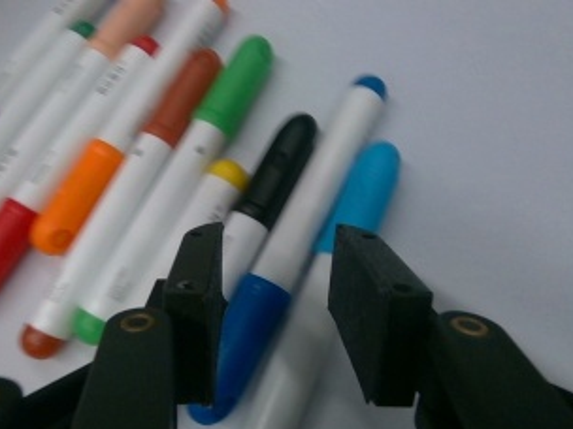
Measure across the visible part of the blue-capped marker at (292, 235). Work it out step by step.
Real size ≈ 13.8 cm
Opposite edges: (199, 422), (372, 77)
Apparent size = √((372 − 199)² + (422 − 77)²) = 386 px
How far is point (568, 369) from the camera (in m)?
0.12
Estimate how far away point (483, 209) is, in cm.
14.5
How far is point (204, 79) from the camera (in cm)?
16.7
